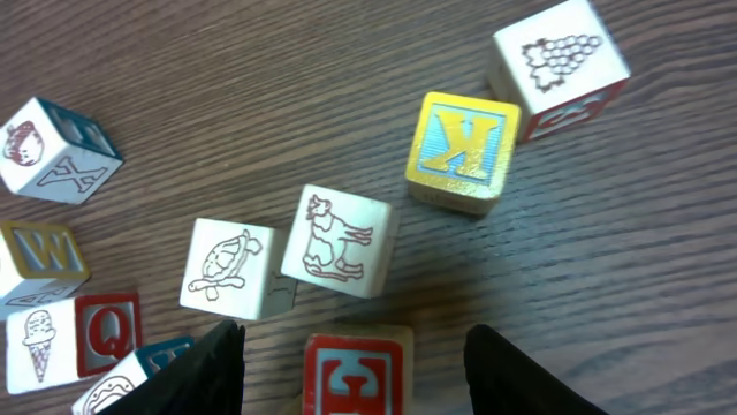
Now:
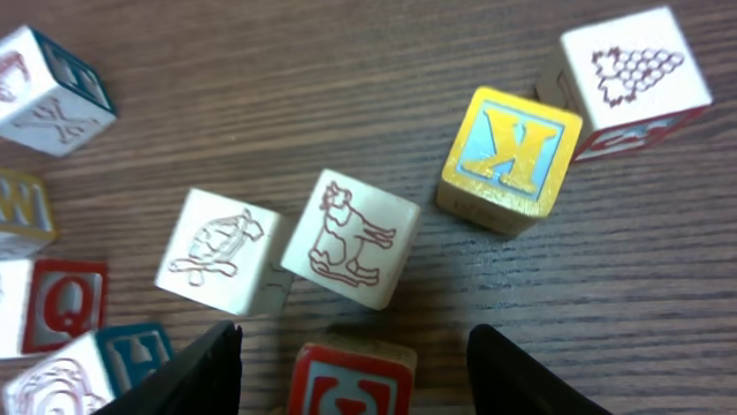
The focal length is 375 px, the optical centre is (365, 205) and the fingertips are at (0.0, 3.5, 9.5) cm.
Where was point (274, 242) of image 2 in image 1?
[273, 253]
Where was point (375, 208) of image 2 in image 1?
[353, 211]
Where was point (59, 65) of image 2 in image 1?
[66, 125]
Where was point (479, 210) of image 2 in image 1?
[445, 198]
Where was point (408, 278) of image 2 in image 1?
[396, 266]
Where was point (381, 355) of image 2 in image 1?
[375, 335]
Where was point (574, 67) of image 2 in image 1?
[508, 61]
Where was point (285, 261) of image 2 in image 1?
[283, 268]
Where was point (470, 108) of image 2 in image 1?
[422, 112]
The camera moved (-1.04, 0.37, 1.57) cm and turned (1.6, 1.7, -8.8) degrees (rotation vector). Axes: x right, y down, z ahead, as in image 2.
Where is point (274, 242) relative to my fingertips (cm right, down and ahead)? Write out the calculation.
In image 1: (273, 253)
Lens distortion: small
With the camera's turn undone = (273, 253) rotated by (-1.6, -1.7, 8.8) degrees = (254, 248)
Disparity in x = 254 − 274 = -20 px
Pixels from centre = 254 − 365 = -111 px
Depth = (focal length × move right − pixels from centre × move ahead) ÷ disparity = (375 × (-1.04) − (-111) × 1.57) ÷ (-20) = (-390 − (-174.27)) ÷ (-20) = -215.73 ÷ (-20) = 10.8 cm
Right of the camera = (x − centre x) × depth ÷ focal length = (274 − 365) × 10.8 ÷ 375 = -2.6 cm
Down from the camera = (y − centre y) × depth ÷ focal length = (242 − 205) × 10.8 ÷ 375 = 1.1 cm
Offset = (right, down, depth) − fingertips = (-2.6, 1.1, 10.8) − (0.0, 3.5, 9.5) = (-2.6, -2.4, 1.3) cm
Would closing now pinch that exact spot? no
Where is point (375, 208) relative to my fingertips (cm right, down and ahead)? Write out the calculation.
In image 1: (353, 211)
Lens distortion: small
With the camera's turn undone = (353, 211) rotated by (-1.6, -1.7, 8.8) degrees = (340, 219)
Disparity in x = 340 − 375 = -35 px
Pixels from centre = 340 − 365 = -25 px
Depth = (focal length × move right − pixels from centre × move ahead) ÷ disparity = (375 × (-1.04) − (-25) × 1.57) ÷ (-35) = (-390 − (-39.25)) ÷ (-35) = -350.75 ÷ (-35) = 10.0 cm
Right of the camera = (x − centre x) × depth ÷ focal length = (375 − 365) × 10.0 ÷ 375 = 0.3 cm
Down from the camera = (y − centre y) × depth ÷ focal length = (208 − 205) × 10.0 ÷ 375 = 0.1 cm
Offset = (right, down, depth) − fingertips = (0.3, 0.1, 10.0) − (0.0, 3.5, 9.5) = (0.3, -3.4, 0.5) cm
Would closing now pinch that exact spot? no
